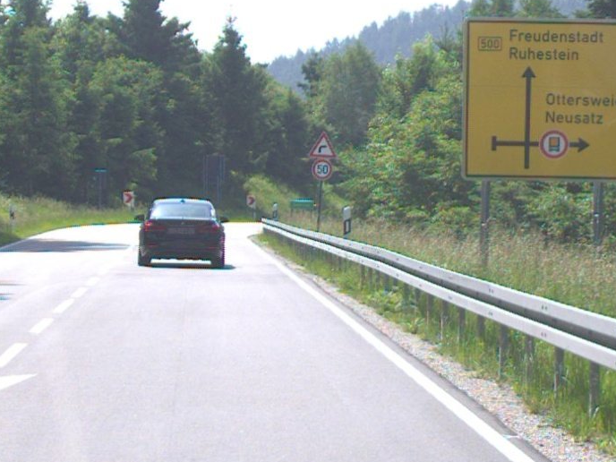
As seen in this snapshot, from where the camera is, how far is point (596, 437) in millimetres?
19295

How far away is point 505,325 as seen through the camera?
2804 cm

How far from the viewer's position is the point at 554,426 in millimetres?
20110

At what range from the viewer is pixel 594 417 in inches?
788

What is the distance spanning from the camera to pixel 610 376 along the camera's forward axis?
2142 cm

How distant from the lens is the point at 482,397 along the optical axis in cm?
2254

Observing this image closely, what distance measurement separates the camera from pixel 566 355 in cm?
2208

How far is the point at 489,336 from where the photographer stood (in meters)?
30.0
